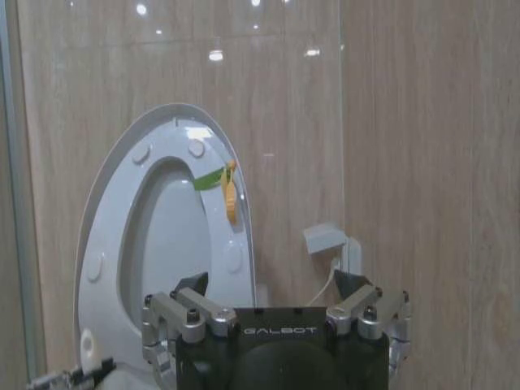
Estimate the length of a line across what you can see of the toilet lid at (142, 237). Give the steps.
Real size ~ 38.2 cm
Edge pixels: (79, 240), (251, 234)
Size in pixels = sqrt((251 - 79)**2 + (240 - 234)**2) = 172 px
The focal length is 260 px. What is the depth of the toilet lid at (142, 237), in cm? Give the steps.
Depth = focal length * real size / size in pixels = 260 * 38.2 / 172 = 57.7 cm
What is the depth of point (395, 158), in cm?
59.6
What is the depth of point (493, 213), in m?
0.34
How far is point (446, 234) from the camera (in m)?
0.44
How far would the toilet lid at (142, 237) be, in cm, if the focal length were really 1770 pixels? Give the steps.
Depth = focal length * real size / size in pixels = 1770 * 38.2 / 172 = 393.1 cm
